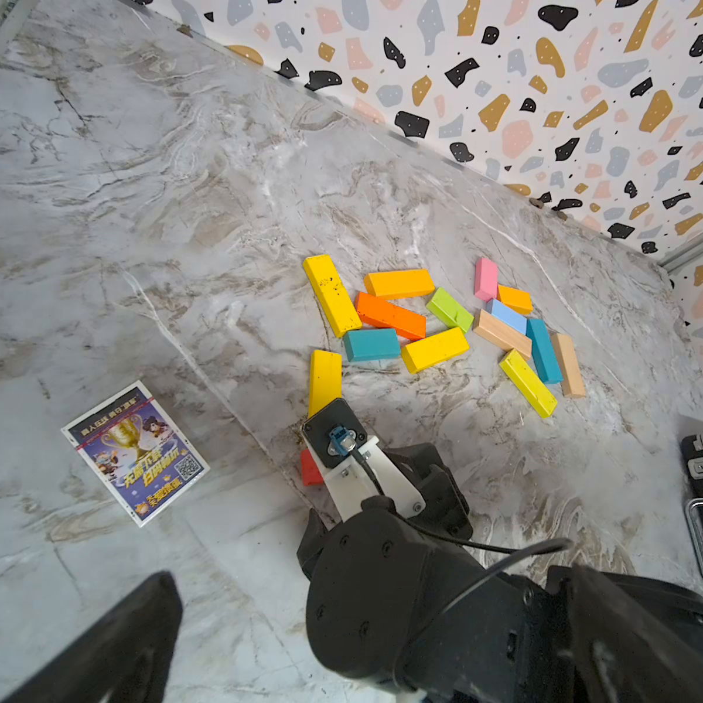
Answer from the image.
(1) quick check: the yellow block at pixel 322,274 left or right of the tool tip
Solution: Left, as far as I can tell.
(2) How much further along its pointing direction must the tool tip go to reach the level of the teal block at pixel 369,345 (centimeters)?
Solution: Looks like 32.7cm.
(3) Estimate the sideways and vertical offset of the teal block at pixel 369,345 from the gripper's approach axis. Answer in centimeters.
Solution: Move the gripper 0.3cm to the left and 8.6cm down.
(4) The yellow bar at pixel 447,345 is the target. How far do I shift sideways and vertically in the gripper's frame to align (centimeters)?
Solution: You'd move 9.0cm to the right and 10.6cm down.
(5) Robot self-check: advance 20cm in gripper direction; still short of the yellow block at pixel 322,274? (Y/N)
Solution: Y
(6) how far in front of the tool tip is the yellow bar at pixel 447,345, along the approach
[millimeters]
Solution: That'd be 371mm.
